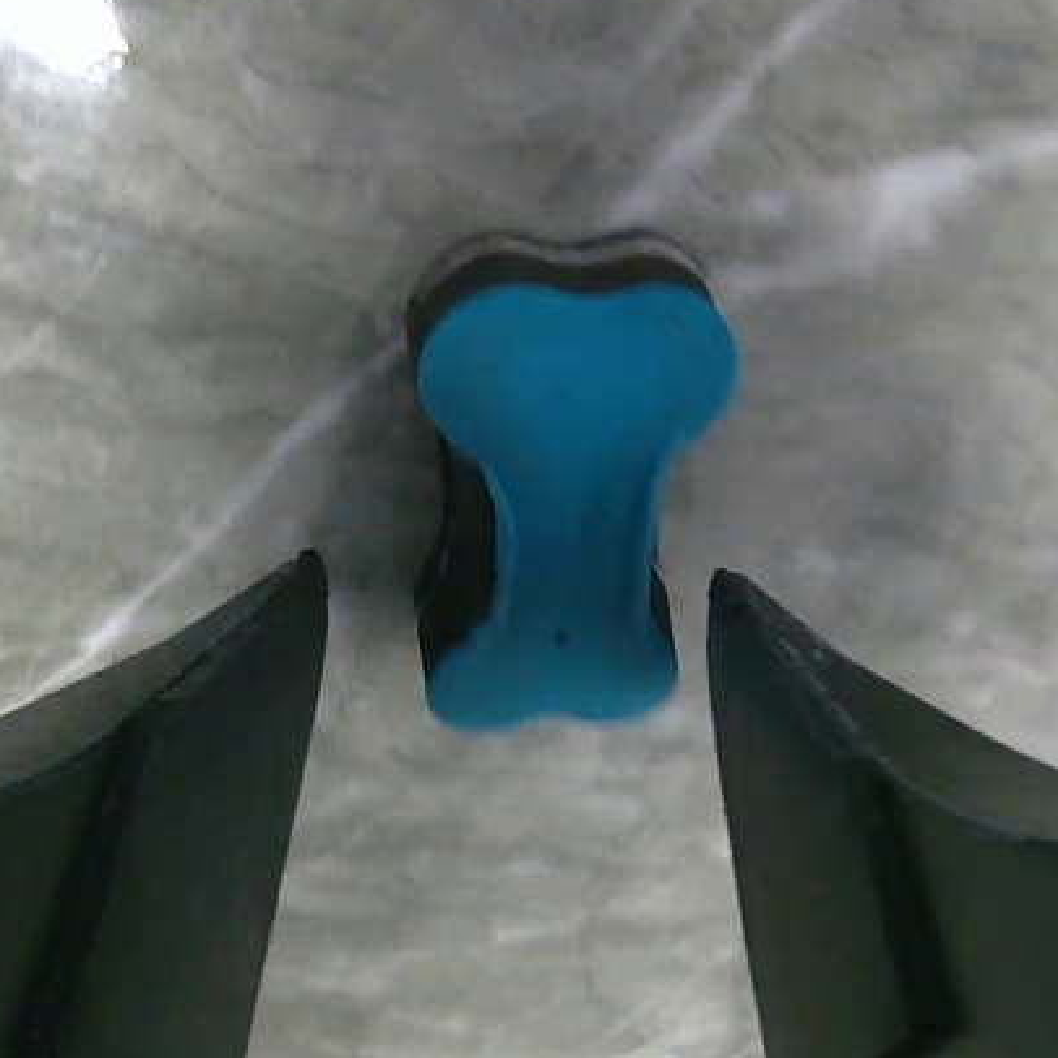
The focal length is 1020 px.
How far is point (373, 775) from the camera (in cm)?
18.5
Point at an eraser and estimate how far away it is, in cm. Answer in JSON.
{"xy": [566, 491], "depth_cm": 12.6}
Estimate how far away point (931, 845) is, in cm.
6.9
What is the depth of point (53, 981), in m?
0.07
